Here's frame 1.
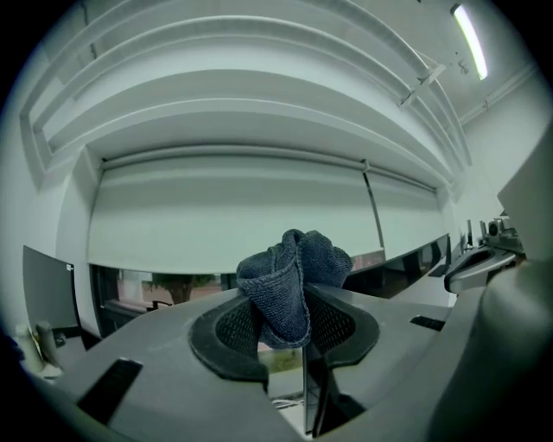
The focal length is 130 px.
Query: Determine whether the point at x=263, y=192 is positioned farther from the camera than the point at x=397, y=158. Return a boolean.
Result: False
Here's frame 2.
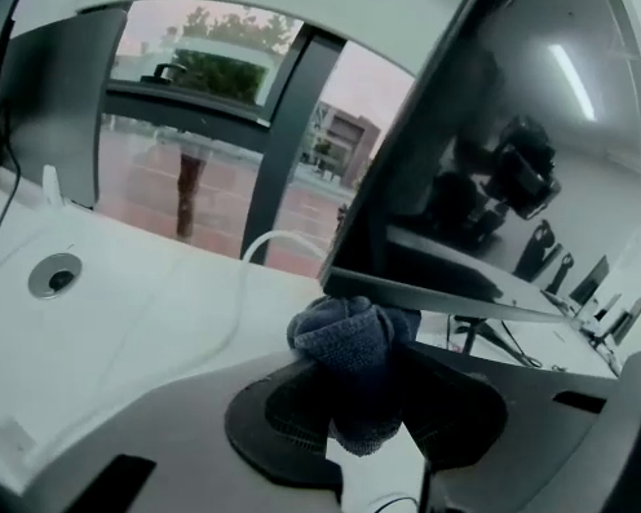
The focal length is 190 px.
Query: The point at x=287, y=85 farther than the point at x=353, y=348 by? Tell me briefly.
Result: Approximately 0.303 metres.
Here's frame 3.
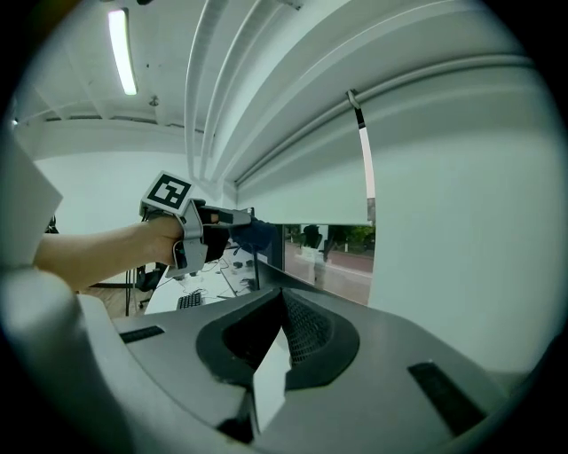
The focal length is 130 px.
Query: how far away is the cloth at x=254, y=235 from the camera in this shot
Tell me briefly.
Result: It's 0.273 metres away.
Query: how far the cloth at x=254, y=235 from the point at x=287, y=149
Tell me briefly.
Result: Around 0.872 metres, point to point.
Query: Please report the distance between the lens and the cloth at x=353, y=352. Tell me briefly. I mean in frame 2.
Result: Its depth is about 0.076 metres.
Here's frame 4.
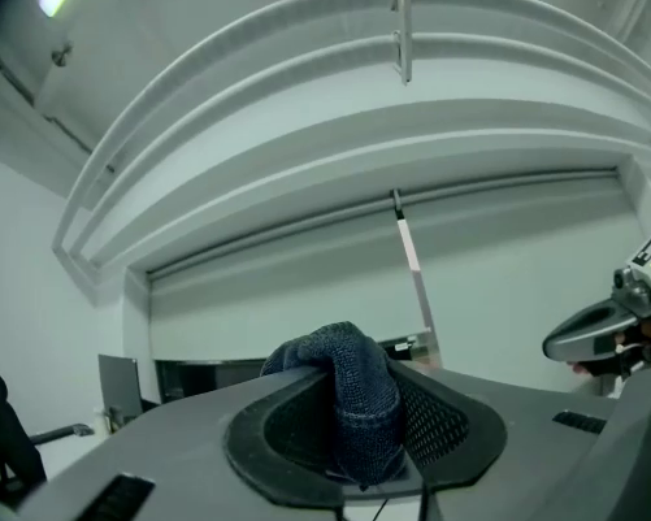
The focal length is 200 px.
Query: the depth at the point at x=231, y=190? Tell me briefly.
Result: The camera is 0.954 metres from the point at x=231, y=190.
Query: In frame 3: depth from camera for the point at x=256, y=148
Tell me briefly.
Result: I'd estimate 1.030 metres.
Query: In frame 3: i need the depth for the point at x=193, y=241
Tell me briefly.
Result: Around 0.182 metres.
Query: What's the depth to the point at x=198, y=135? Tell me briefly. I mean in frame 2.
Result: Somewhere near 0.436 metres.
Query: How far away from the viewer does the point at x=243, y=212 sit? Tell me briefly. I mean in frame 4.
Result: 0.869 metres, roughly.
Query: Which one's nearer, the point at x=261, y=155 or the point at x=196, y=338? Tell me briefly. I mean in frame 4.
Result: The point at x=261, y=155 is in front.
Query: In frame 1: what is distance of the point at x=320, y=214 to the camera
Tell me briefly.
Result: The camera is 0.648 metres from the point at x=320, y=214.
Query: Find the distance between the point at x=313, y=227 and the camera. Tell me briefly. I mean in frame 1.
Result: Looks like 0.619 metres.
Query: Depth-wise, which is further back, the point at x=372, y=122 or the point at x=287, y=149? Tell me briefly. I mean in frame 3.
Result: The point at x=287, y=149 is further away.
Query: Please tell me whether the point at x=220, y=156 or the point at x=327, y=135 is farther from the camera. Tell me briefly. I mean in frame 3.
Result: I'd go with the point at x=220, y=156.
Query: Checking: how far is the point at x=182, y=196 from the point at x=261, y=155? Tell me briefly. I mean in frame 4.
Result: approx 0.532 metres
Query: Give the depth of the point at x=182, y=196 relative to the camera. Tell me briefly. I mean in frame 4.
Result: 0.974 metres.
